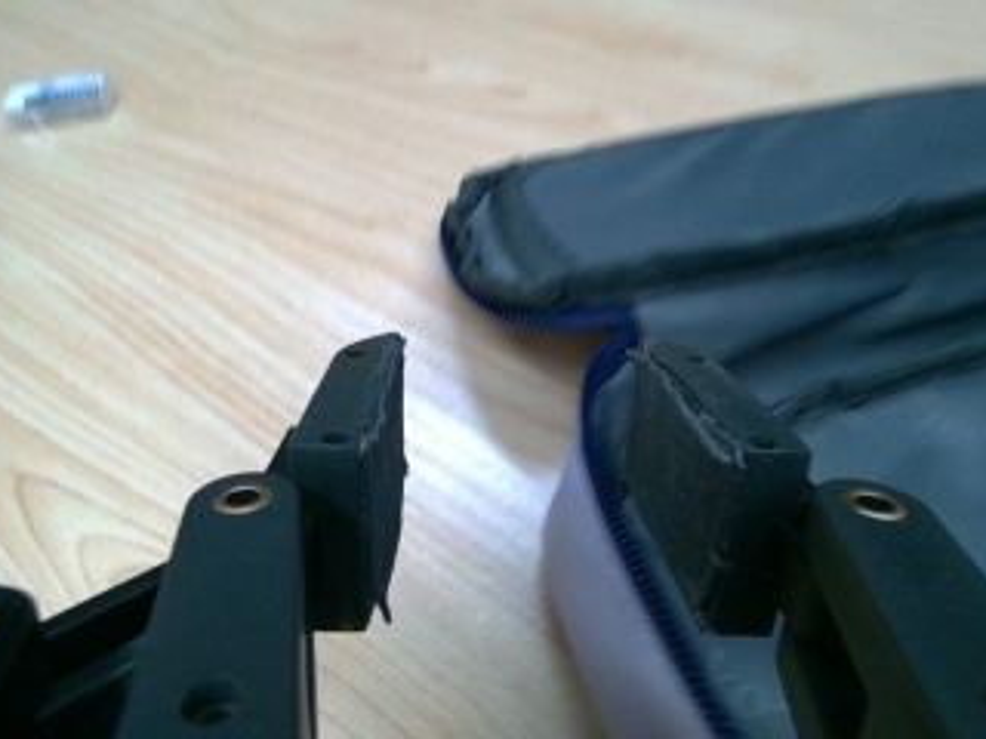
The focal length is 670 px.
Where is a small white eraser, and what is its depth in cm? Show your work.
Position in the image: (50, 100)
Edges: (3, 107), (113, 91)
Size in pixels = √((113 - 3)² + (107 - 91)²) = 111 px
True size ≈ 4.5 cm
Depth = focal length · true size / size in pixels = 670 · 4.5 / 111 = 27.2 cm
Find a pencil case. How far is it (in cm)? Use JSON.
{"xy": [861, 241], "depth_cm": 17.5}
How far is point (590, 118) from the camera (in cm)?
25.7
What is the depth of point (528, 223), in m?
0.193
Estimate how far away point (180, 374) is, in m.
0.196
